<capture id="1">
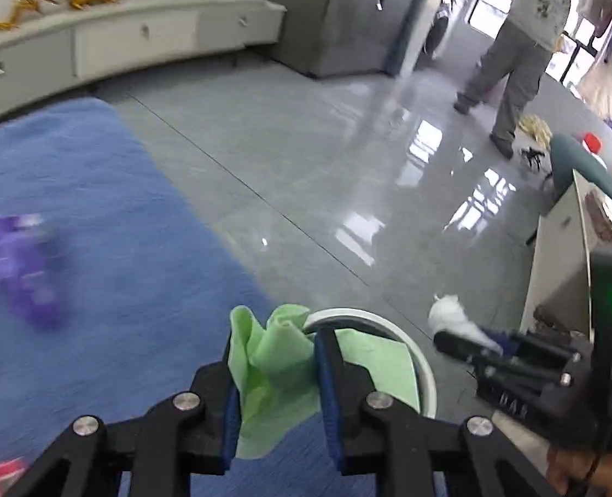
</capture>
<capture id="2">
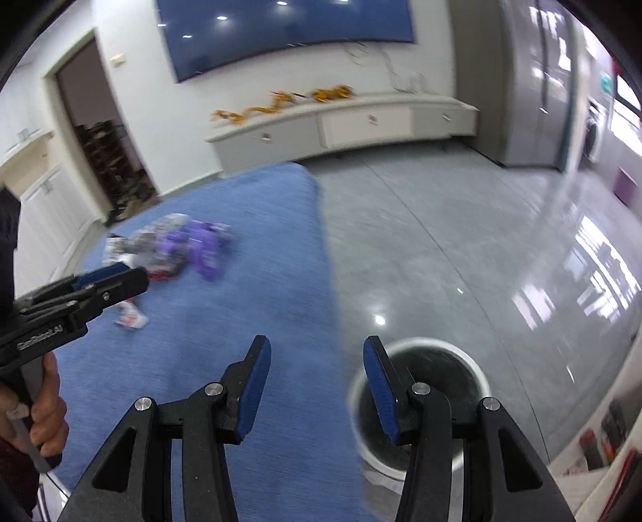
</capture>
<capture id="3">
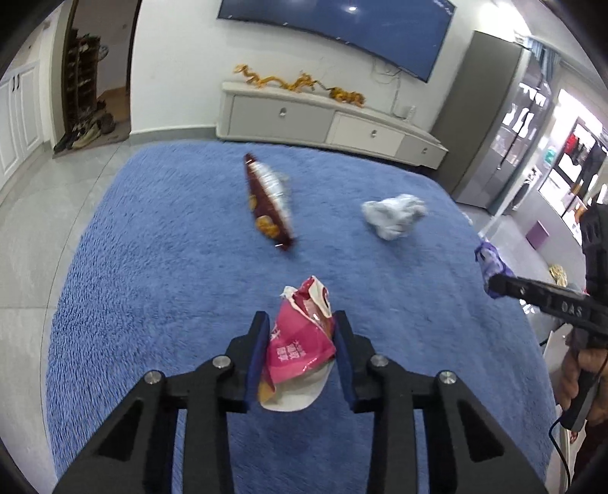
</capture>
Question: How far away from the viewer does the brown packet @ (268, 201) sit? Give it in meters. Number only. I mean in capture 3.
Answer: 0.207

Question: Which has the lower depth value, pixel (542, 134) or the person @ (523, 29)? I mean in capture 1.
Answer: person @ (523, 29)

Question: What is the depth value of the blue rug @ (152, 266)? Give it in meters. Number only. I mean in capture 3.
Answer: 0.165

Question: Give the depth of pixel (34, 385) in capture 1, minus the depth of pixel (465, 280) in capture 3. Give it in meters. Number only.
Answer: -0.131

